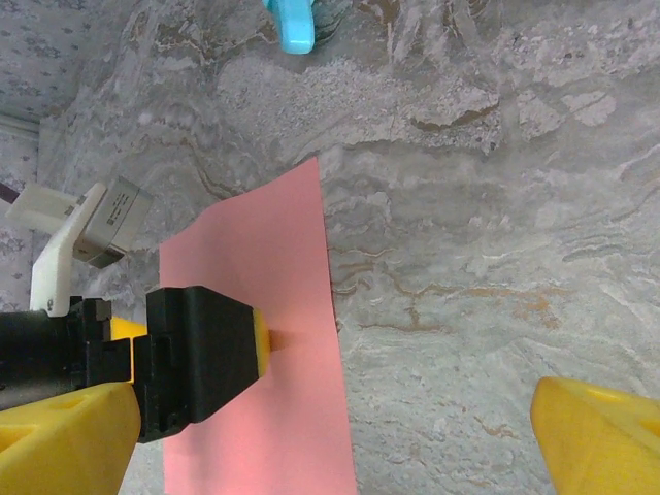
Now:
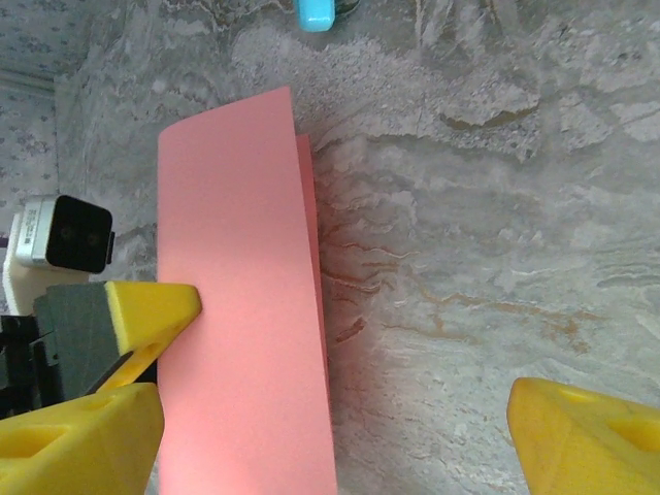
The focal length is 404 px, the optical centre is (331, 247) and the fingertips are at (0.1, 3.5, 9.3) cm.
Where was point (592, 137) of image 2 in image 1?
[547, 126]
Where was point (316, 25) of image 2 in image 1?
[297, 47]
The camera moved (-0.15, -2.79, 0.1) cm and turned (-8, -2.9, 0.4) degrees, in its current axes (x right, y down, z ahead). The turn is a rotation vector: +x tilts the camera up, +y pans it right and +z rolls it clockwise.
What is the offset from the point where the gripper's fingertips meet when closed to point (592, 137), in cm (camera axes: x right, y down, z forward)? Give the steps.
Same point in image 1: (547, 126)
Lens distortion: small
With the camera's turn undone = (547, 126) rotated by (8, 2.9, -0.4) degrees = (586, 55)
Shift in y = 55 − 137 = -82 px
Pixels from centre = 55 − 247 = -192 px
Depth = (focal length × move down − pixels from centre × move ahead) ÷ shift = (404 × (-2.79) − (-192) × 0.1) ÷ (-82) = (-1127.16 − (-19.2)) ÷ (-82) = -1107.96 ÷ (-82) = 13.5 cm
Right of the camera = (x − centre x) × depth ÷ focal length = (592 − 331) × 13.5 ÷ 404 = 8.7 cm
Down from the camera = (y − centre y) × depth ÷ focal length = (137 − 247) × 13.5 ÷ 404 = -3.7 cm
From the fingertips = (right, down, depth) − fingertips = (8.7, -3.7, 13.5) − (0.1, 3.5, 9.3) = (8.6, -7.2, 4.2) cm
Between the fingers? no
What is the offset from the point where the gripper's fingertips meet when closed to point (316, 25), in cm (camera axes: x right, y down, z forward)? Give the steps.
Same point in image 1: (297, 47)
Lens distortion: small
With the camera's turn undone = (297, 47) rotated by (8, 2.9, -0.4) degrees = (314, -28)
Shift in y = -28 − 25 = -53 px
Pixels from centre = -28 − 247 = -275 px
Depth = (focal length × move down − pixels from centre × move ahead) ÷ shift = (404 × (-2.79) − (-275) × 0.1) ÷ (-53) = (-1127.16 − (-27.5)) ÷ (-53) = -1099.66 ÷ (-53) = 20.7 cm
Right of the camera ≈ -0.8 cm
Down from the camera ≈ -11.5 cm
From the fingertips = (right, down, depth) − fingertips = (-0.8, -11.5, 20.7) − (0.1, 3.5, 9.3) = (-0.9, -15.0, 11.4) cm
Between the fingers? no
